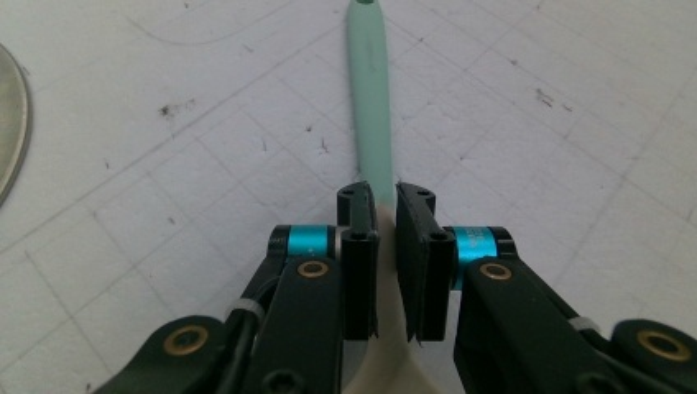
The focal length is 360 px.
the point at (373, 307) vs the green-handled spatula at (372, 105) farther: the green-handled spatula at (372, 105)
Euclidean the point at (27, 140)–the green-handled spatula at (372, 105): 4.7 inches
shallower of the point at (115, 337) and the point at (32, 87): the point at (115, 337)
